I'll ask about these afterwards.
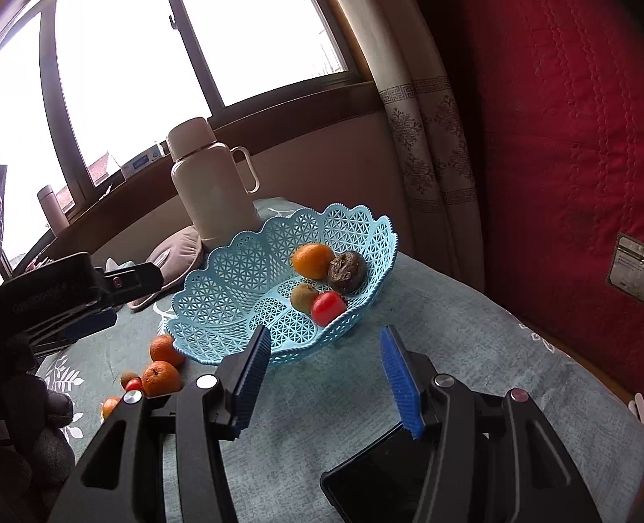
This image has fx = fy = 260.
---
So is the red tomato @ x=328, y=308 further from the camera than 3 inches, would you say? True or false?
true

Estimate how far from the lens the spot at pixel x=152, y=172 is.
The picture puts the spot at pixel x=152, y=172 at a depth of 23 inches.

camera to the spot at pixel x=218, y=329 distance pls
The scene depth at the spot at pixel x=218, y=329 is 9 inches.

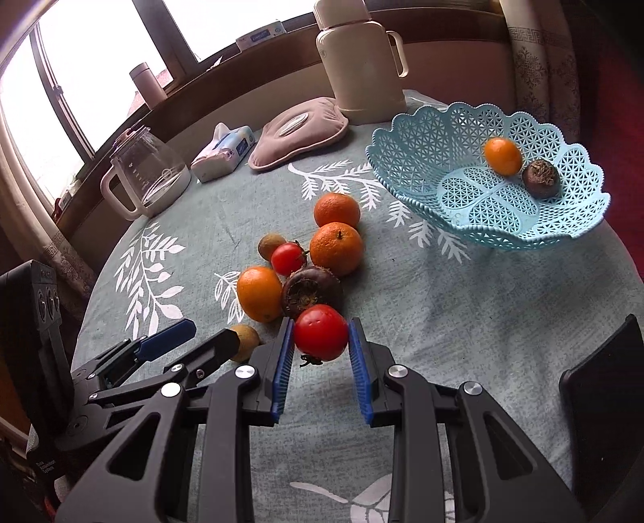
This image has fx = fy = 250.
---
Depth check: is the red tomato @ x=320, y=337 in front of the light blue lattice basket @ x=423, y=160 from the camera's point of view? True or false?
true

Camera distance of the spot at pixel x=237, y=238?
From where the picture was taken, the spot at pixel x=237, y=238 is about 11 inches away.

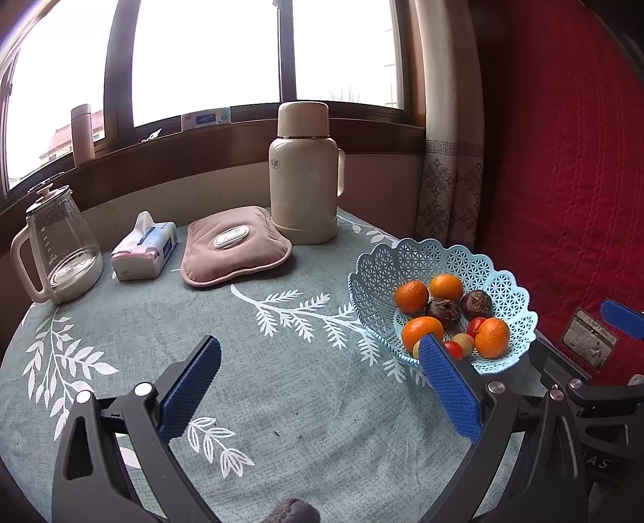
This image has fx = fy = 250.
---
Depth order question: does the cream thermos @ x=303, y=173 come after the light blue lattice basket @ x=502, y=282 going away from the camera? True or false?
true

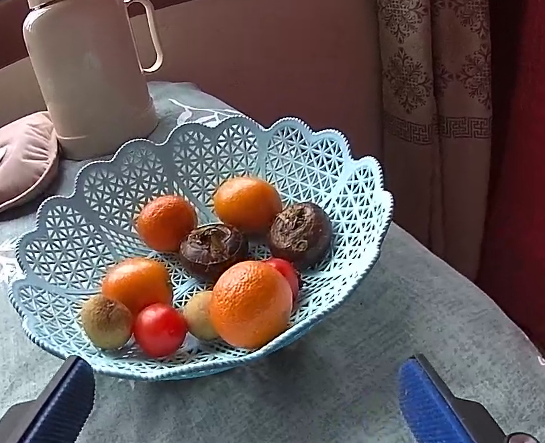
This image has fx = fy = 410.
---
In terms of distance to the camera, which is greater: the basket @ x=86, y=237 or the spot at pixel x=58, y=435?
For the basket @ x=86, y=237 versus the spot at pixel x=58, y=435, the deeper object is the basket @ x=86, y=237.

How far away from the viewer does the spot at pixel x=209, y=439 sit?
Seen from the camera, the spot at pixel x=209, y=439 lies at a depth of 7 inches.

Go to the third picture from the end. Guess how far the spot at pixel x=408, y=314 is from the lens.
The scene depth at the spot at pixel x=408, y=314 is 6 inches.

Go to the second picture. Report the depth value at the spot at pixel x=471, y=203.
In camera coordinates, the spot at pixel x=471, y=203 has a depth of 7 inches.

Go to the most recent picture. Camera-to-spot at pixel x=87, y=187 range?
Seen from the camera, the spot at pixel x=87, y=187 lies at a depth of 11 inches.

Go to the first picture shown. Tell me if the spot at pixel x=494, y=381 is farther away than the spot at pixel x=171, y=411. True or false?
true

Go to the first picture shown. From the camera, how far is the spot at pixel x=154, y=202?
The z-distance from the camera to the spot at pixel x=154, y=202 is 24 inches.

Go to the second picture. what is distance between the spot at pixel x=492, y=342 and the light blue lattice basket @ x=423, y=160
Going straight from the spot at pixel x=492, y=342 to the light blue lattice basket @ x=423, y=160 covers 7 inches.

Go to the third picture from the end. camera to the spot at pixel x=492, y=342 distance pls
The camera sees the spot at pixel x=492, y=342 at a depth of 5 inches.

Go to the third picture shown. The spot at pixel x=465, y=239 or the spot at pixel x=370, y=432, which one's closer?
Weighing the spot at pixel x=370, y=432 against the spot at pixel x=465, y=239 for camera distance, the nearer is the spot at pixel x=370, y=432.

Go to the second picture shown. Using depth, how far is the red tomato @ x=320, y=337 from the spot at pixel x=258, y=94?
Measured point to point, the red tomato @ x=320, y=337 and the spot at pixel x=258, y=94 are 26 inches apart.

